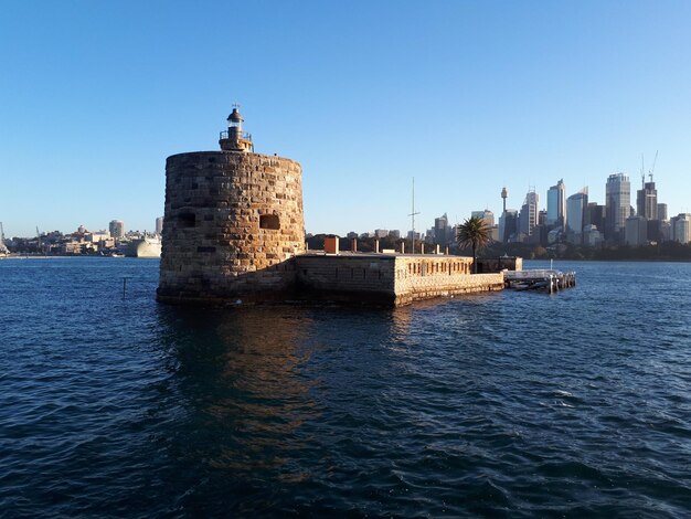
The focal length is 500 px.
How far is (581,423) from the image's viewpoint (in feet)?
37.5

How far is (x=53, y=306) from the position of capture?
33531mm

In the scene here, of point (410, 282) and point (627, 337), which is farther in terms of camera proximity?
point (410, 282)

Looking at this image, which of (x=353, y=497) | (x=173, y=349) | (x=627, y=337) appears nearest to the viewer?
(x=353, y=497)

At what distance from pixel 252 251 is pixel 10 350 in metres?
14.6

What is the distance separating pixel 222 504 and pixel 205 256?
959 inches

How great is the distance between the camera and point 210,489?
8.26 m

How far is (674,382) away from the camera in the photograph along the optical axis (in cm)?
1534

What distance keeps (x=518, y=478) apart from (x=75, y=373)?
13.5 metres

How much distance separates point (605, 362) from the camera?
1792 centimetres

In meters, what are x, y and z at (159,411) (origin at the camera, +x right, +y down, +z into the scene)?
(-4.55, 3.71, 12.12)

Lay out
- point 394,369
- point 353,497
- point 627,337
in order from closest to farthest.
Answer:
point 353,497 → point 394,369 → point 627,337

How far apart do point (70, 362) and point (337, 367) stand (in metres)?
9.32

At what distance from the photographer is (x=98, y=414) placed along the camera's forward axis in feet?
38.9

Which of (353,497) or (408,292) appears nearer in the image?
(353,497)

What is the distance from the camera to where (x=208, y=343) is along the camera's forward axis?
20.1 m

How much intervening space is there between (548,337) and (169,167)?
24922 millimetres

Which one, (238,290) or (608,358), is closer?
(608,358)

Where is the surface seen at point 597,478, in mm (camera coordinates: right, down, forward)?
(4458, 3873, 8750)

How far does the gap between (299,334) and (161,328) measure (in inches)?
269

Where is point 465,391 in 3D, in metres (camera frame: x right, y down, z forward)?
(3.35, 3.69, 13.87)

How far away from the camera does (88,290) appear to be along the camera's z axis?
1805 inches

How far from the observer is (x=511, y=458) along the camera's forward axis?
949 cm
